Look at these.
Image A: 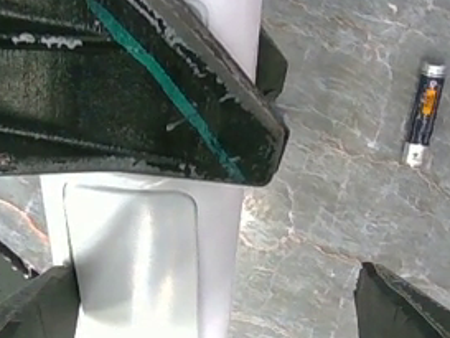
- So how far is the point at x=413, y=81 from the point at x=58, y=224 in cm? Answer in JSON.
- {"value_cm": 18.1}
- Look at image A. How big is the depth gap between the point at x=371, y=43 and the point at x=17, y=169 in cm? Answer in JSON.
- {"value_cm": 15.9}
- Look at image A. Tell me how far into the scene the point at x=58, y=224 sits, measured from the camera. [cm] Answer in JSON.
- {"value_cm": 13.8}
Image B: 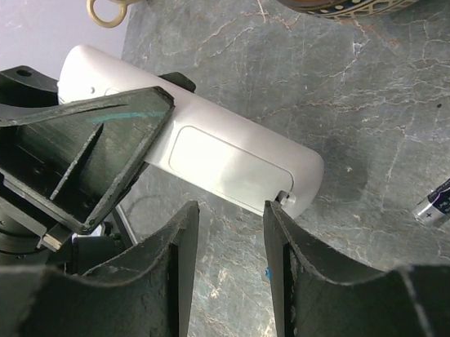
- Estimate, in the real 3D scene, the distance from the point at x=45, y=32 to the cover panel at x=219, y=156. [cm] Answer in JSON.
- {"value_cm": 55.6}
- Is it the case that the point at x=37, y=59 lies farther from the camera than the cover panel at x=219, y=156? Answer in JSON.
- {"value": true}
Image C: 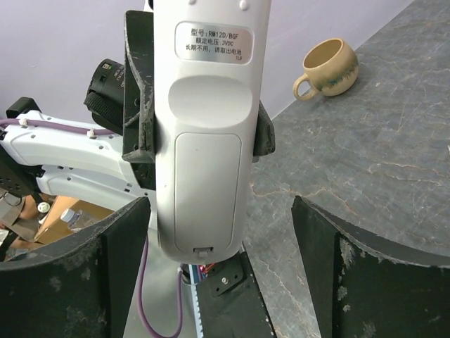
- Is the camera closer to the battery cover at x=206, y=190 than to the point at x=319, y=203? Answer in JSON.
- {"value": true}
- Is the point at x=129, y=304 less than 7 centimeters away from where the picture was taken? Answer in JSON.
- {"value": false}
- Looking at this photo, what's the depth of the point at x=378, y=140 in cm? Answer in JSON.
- {"value_cm": 44.3}
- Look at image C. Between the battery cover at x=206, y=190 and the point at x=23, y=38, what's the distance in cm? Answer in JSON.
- {"value_cm": 57.0}
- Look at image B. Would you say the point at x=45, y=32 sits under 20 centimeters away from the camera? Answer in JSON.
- {"value": false}
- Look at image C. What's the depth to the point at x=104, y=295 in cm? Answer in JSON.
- {"value_cm": 9.2}
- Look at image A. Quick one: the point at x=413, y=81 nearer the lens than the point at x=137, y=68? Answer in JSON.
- {"value": false}
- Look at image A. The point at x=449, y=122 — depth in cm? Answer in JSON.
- {"value_cm": 27.4}
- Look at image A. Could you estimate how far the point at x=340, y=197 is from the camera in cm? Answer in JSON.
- {"value_cm": 28.6}
